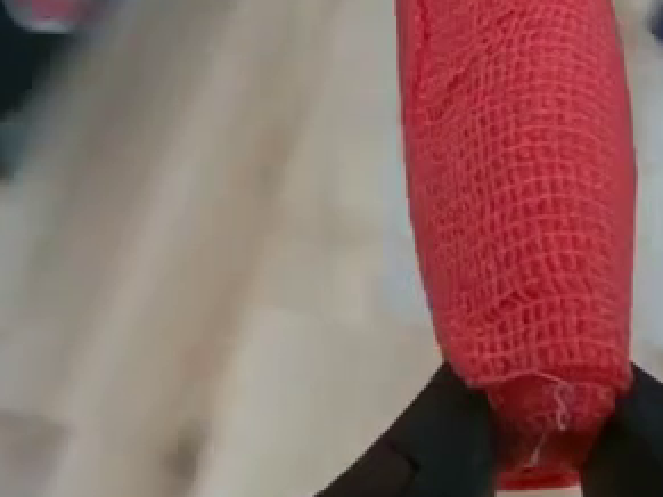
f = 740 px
- The red roll located at (516,156) is how far from the camera? Measure in millimetres.
- about 96 millimeters
- Do you think pixel (447,479) or pixel (313,126) is closer to the camera?
- pixel (447,479)
- How far does pixel (500,108) lie from the point of view of this shot? Measure in millimetres.
- about 100 millimeters
- Looking from the camera, how much further away is pixel (60,69) than pixel (586,320)? Measure in millimetres.
- about 258 millimeters
- What's the distance to pixel (431,340) from the camera position? Measure in millimetres.
- about 304 millimeters
- How far into the scene is pixel (19,121), counting from the camera? Measure in millimetres.
- about 326 millimeters
- Judging from the image, how far is pixel (431,340) from pixel (500,108)? Measure in millimetres.
- about 213 millimeters
